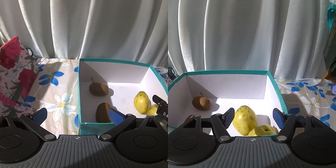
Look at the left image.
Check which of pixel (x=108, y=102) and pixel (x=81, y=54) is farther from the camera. Pixel (x=81, y=54)
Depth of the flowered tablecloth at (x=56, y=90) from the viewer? 335mm
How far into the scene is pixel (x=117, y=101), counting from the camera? 319mm
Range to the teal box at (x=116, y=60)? 305mm
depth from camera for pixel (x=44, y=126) 244mm
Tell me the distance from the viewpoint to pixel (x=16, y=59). 279mm
